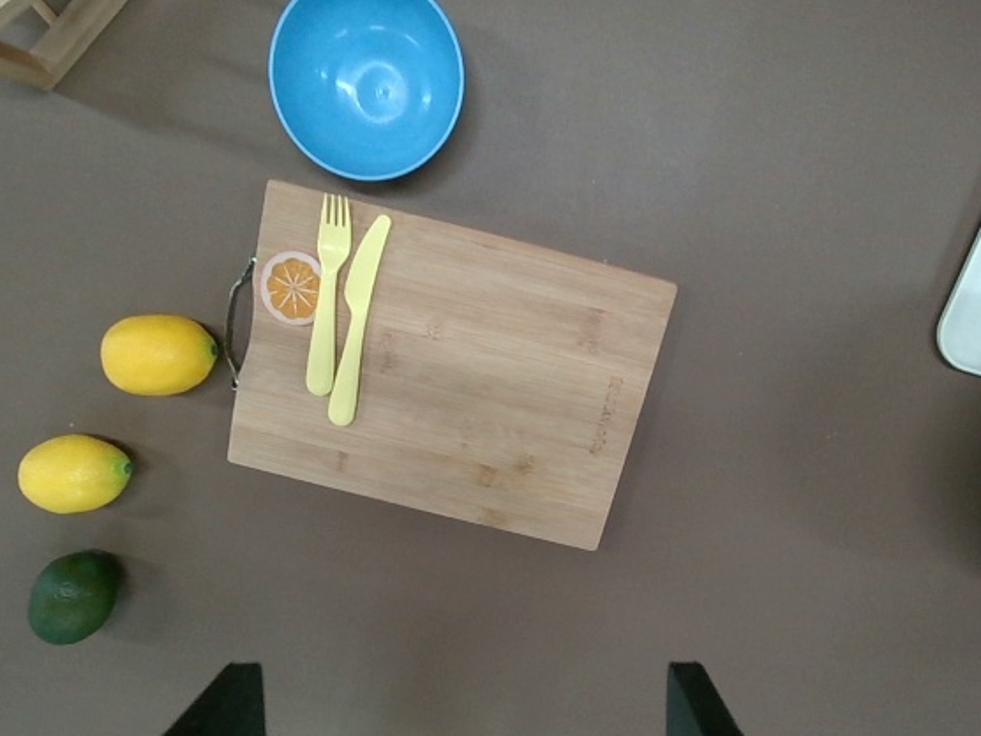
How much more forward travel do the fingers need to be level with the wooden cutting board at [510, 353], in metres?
0.400 metres
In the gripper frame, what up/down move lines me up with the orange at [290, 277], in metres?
0.140 metres up
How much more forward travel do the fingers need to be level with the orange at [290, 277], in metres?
0.390 metres
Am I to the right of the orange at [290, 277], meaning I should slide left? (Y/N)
Y
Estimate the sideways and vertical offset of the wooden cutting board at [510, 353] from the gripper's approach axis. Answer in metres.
0.010 metres right and 0.080 metres up
